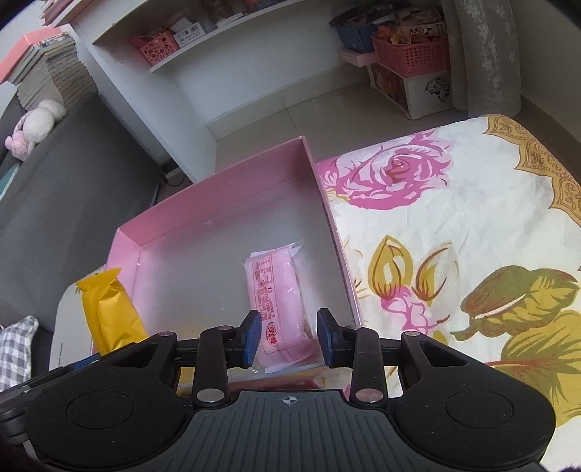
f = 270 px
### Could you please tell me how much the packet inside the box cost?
Can't tell from the photo.

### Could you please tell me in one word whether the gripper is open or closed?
Open

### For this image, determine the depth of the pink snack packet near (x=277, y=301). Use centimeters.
About 17.6 cm from the camera.

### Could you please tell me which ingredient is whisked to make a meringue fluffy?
Egg whites

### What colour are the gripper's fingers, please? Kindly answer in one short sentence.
The gripper's fingers are black.

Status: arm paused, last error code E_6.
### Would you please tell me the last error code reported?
E_6

